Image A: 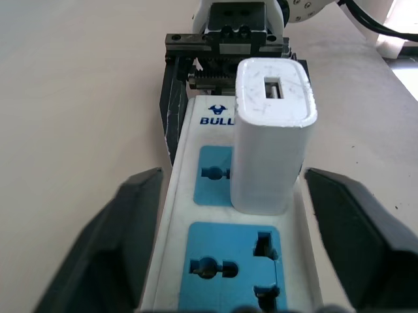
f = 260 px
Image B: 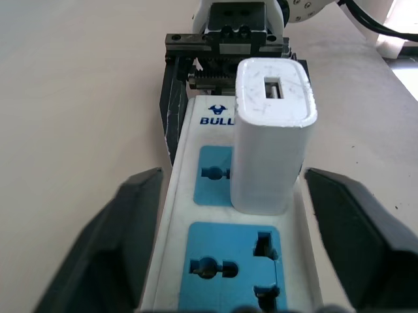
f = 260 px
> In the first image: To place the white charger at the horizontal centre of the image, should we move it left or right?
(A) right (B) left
(B) left
